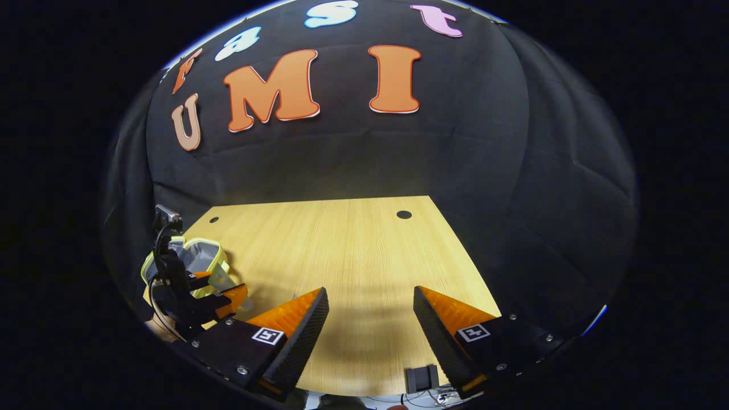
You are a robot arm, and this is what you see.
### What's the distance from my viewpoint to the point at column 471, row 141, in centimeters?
It's about 57.5 cm away.

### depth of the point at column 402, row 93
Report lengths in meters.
It's 0.472 m away.

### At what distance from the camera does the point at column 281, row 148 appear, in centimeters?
Its depth is about 58.4 cm.

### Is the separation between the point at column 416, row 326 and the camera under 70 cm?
Yes

